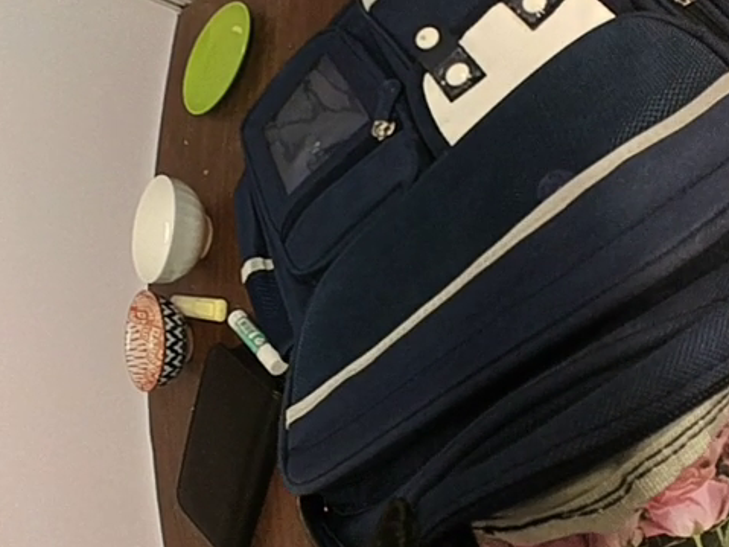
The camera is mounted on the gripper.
- The spot at pixel 323,110 vs the spot at pixel 162,246: is the first one farther from the camera?
(a) No
(b) Yes
- (a)
- The spot at pixel 41,268 vs the spot at pixel 353,8: is the first one farther from the camera?
(a) Yes
(b) No
- (a)
- Estimate the camera's range to the spot at pixel 242,25.
(a) 57 cm
(b) 40 cm
- (a)
- Let me know the depth of the spot at pixel 31,22.
(a) 20 cm
(b) 34 cm
(c) 11 cm
(d) 59 cm
- (d)
